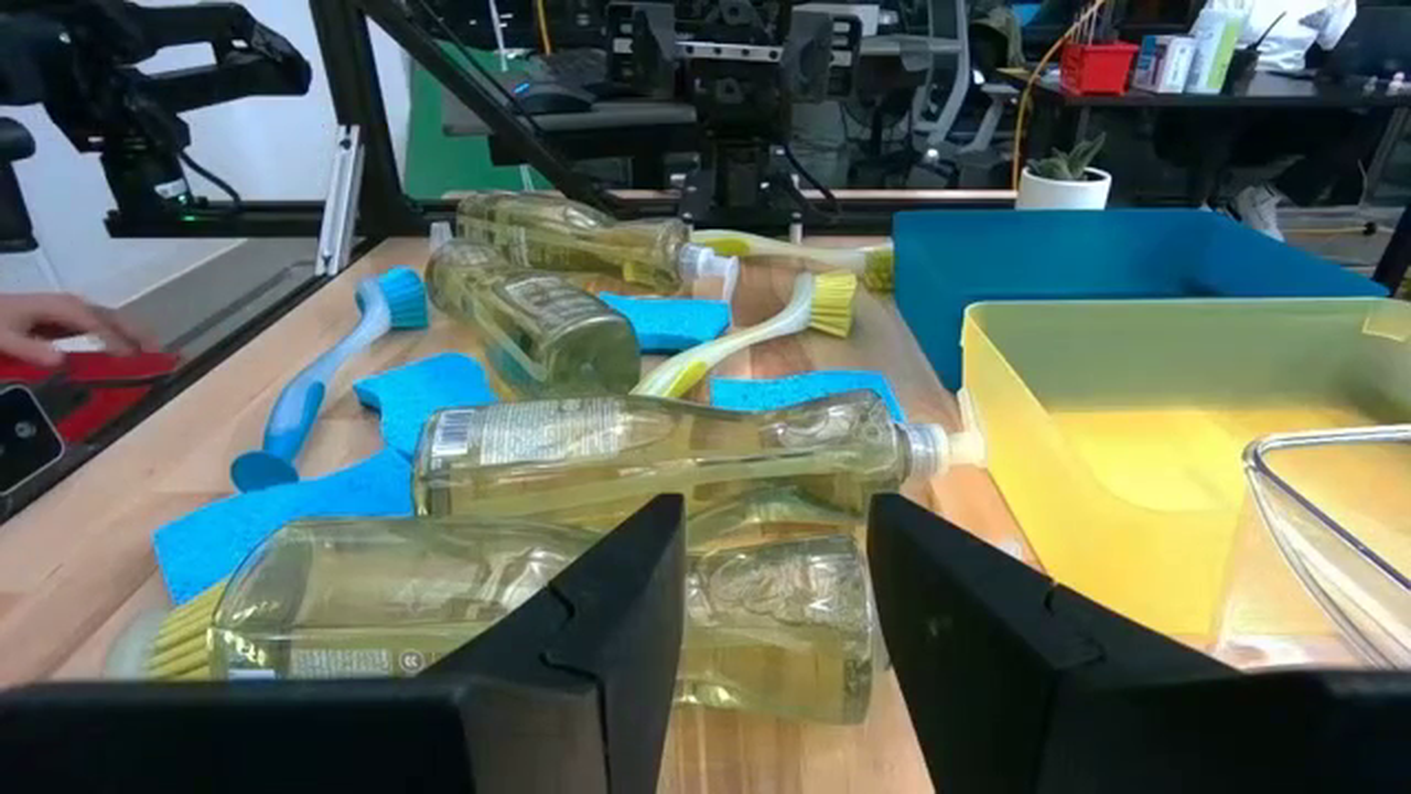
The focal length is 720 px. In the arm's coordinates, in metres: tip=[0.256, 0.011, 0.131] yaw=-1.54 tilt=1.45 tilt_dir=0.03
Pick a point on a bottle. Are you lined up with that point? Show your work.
Bottle: pixel (475, 587)
Going straight down, the gripper lands: below the image
Error right in the image ≈ -0.079 m
Error up in the image ≈ 0.062 m
Image right, in the arm's axes = (cos(yaw), sin(yaw)) = (cos(-1.54), sin(-1.54)) = (0.031, -1.000)
Image up, in the arm's axes = (-sin(yaw), cos(yaw)) = (1.000, 0.031)
Move = error right · image right + error up · image up = -0.079 · (0.031, -1.000) + 0.062 · (1.000, 0.031) = (0.060, 0.081) m
Target = tip + move = (0.256, 0.011) + (0.060, 0.081) = (0.316, 0.092) m
Distance to move = √(0.060² + 0.081²) = 0.101 m
Lined up (within 0.02 m)? 0.101 ≥ 0.02, so no
